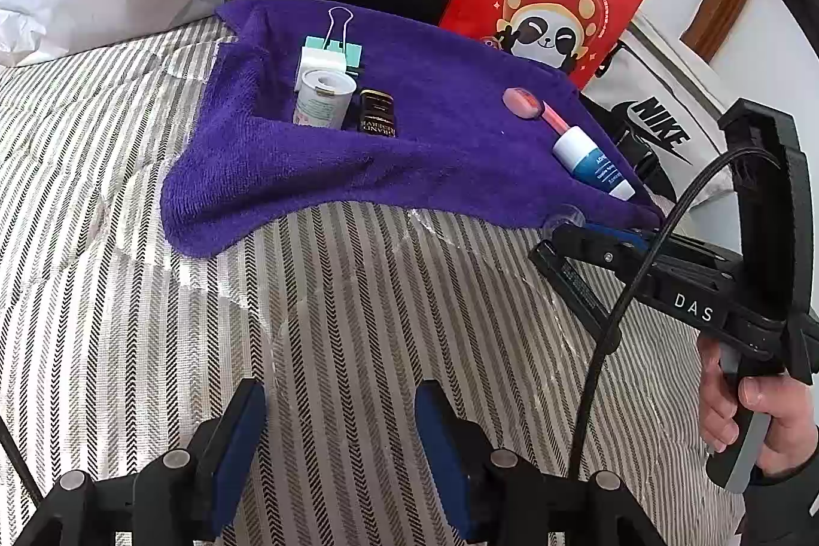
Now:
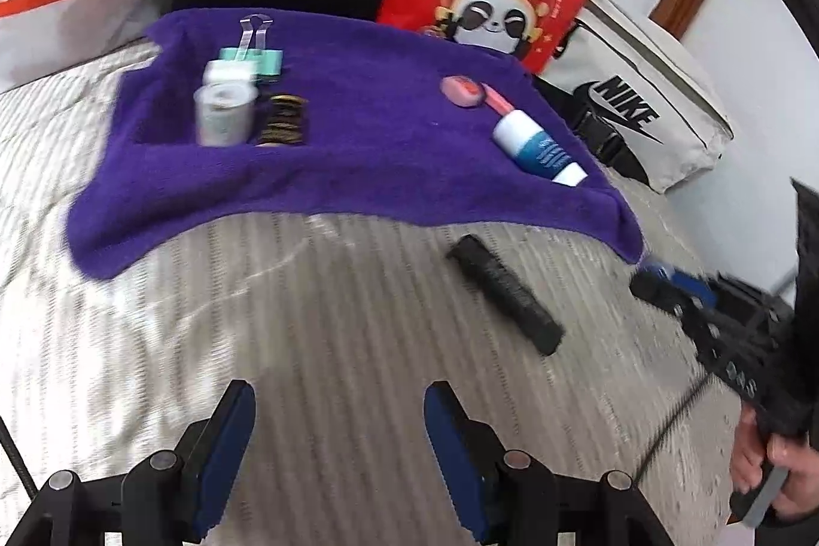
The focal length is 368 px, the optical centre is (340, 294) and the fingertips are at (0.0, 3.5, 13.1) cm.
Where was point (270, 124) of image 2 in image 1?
[367, 117]
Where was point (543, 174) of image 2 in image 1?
[601, 188]
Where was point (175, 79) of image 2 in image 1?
[268, 59]
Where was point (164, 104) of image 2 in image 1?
[262, 83]
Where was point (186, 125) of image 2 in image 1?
[279, 107]
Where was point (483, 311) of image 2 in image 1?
[558, 312]
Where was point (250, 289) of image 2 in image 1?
[362, 276]
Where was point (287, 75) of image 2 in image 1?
[364, 70]
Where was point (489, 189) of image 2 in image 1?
[564, 199]
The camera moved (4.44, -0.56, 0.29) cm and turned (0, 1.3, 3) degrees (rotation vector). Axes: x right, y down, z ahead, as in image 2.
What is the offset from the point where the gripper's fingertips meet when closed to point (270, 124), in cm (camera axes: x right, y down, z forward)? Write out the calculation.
Same point in image 1: (367, 117)
Lens distortion: too large to triangulate
Estimated depth ≈ 19.1 cm
Right of the camera ≈ -4.0 cm
Down from the camera ≈ -9.7 cm
Offset = (right, down, depth) - fingertips = (-4.0, -9.7, 19.1) - (0.0, 3.5, 13.1) = (-4.0, -13.2, 6.0) cm
Between the fingers? no
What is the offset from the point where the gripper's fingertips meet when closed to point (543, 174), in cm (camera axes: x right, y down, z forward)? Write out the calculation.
Same point in image 1: (601, 188)
Lens distortion: too large to triangulate
Estimated depth ≈ 23.1 cm
Right of the camera ≈ 15.0 cm
Down from the camera ≈ -8.8 cm
Offset = (right, down, depth) - fingertips = (15.0, -8.8, 23.1) - (0.0, 3.5, 13.1) = (15.0, -12.3, 10.0) cm
Between the fingers? no
